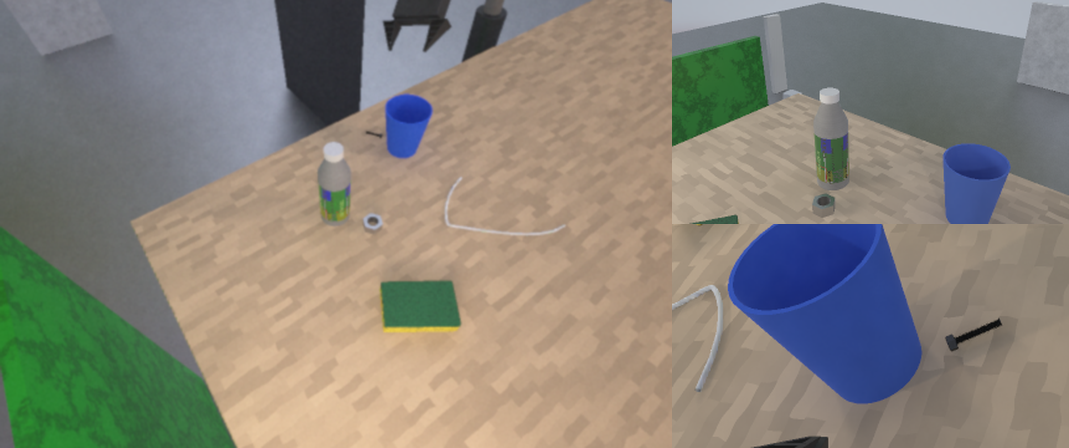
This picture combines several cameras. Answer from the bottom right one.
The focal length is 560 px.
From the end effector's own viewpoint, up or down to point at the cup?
Up

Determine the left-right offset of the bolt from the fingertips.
Right: 9 mm

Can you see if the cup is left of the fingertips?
Yes

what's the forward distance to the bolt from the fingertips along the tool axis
184 mm

